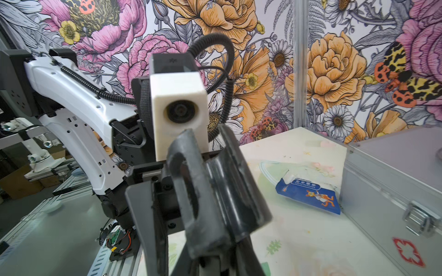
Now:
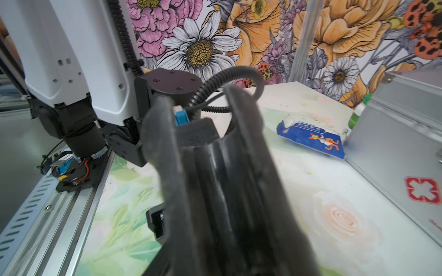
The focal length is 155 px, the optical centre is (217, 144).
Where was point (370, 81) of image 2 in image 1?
[366, 125]
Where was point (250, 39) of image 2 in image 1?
[249, 104]
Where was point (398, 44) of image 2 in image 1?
[377, 95]
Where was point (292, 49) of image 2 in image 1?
[290, 101]
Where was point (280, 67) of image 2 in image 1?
[282, 117]
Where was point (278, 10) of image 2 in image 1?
[269, 79]
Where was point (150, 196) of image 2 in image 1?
[174, 262]
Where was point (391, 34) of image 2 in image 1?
[368, 87]
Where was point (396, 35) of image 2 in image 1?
[374, 89]
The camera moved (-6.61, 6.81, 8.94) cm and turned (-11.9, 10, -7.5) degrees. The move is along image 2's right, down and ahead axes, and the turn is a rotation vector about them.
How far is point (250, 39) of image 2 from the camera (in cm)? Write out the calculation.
Same point in image 1: (249, 104)
Lens distortion: small, but non-square pixels can throw off triangulation
Depth by eye: about 58.9 cm
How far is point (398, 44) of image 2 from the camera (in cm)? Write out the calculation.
Same point in image 1: (377, 95)
Lens distortion: small, but non-square pixels can throw off triangulation
Depth by eye: about 39.8 cm
